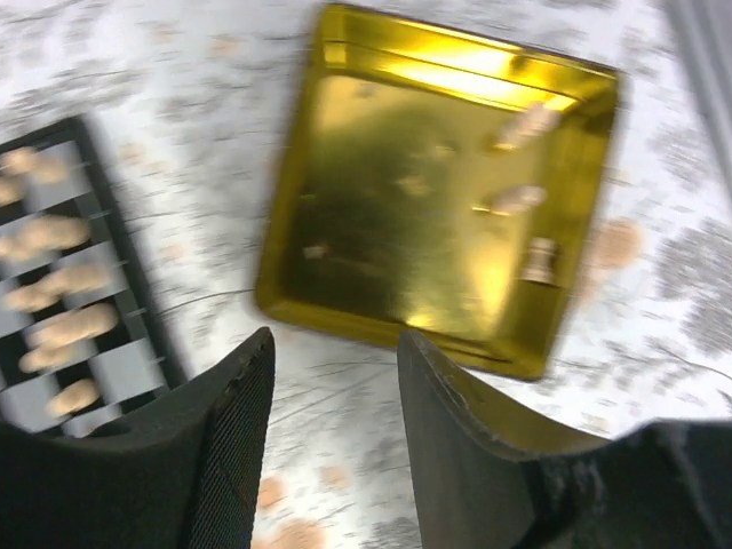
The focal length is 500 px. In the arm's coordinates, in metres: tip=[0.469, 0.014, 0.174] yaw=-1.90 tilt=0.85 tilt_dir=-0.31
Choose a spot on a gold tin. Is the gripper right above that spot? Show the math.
Gold tin: pixel (394, 254)
Spot straight below the gripper: (345, 301)
Error right in the picture ≈ 0.030 m
Error up in the picture ≈ 0.029 m
Picture right, in the arm's axes = (cos(yaw), sin(yaw)) = (cos(-1.90), sin(-1.90)) = (-0.323, -0.946)
Picture up, in the arm's axes = (-sin(yaw), cos(yaw)) = (0.946, -0.323)
Move = error right · picture right + error up · picture up = 0.030 · (-0.323, -0.946) + 0.029 · (0.946, -0.323) = (0.018, -0.038) m
Goal = tip + move = (0.469, 0.014) + (0.018, -0.038) = (0.487, -0.024) m
Distance to move = √(0.018² + (-0.038)²) = 0.042 m
Lined up (within 0.02 m)? 0.042 ≥ 0.02, so no
